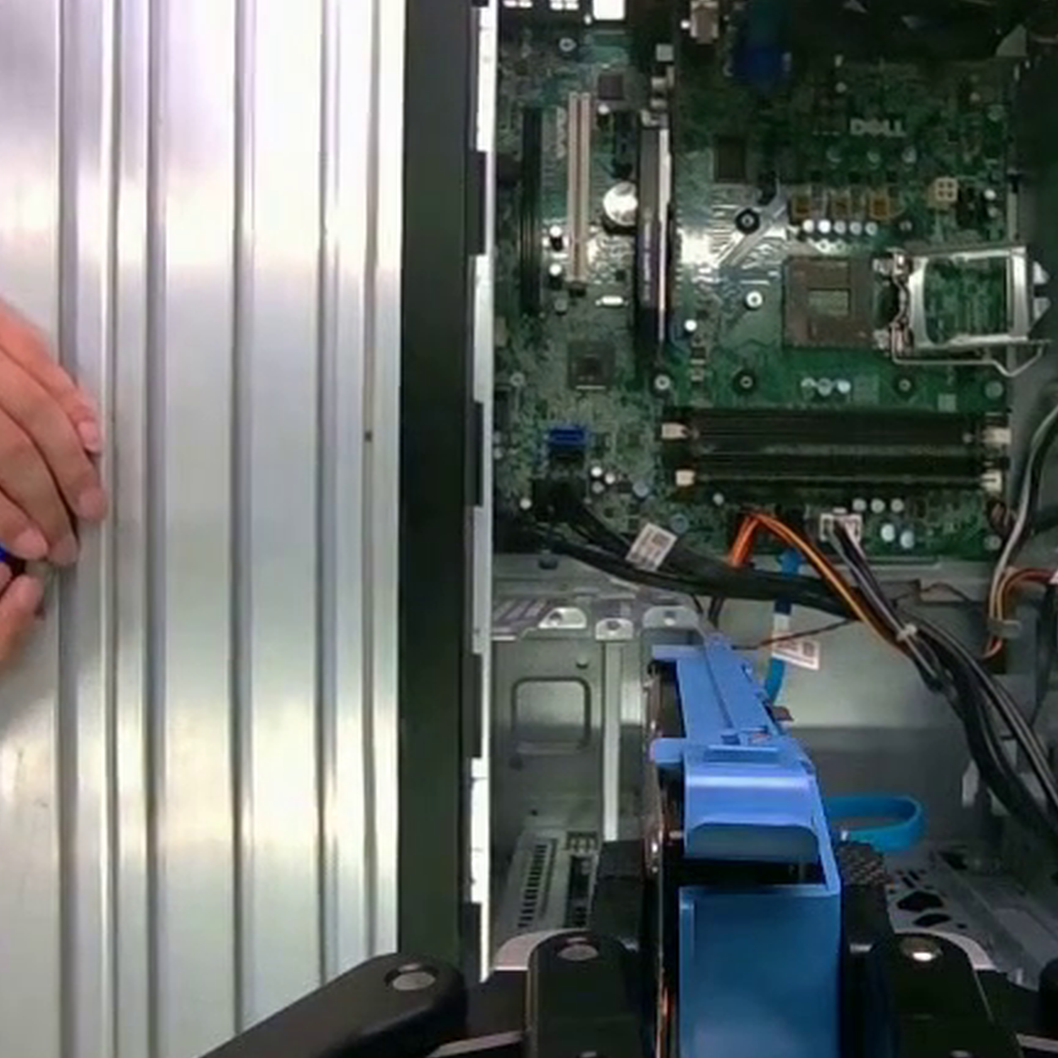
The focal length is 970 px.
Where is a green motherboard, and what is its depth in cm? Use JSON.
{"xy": [812, 174], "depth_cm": 45.1}
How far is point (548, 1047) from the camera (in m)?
0.091
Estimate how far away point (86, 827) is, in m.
0.450
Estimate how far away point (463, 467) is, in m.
0.288
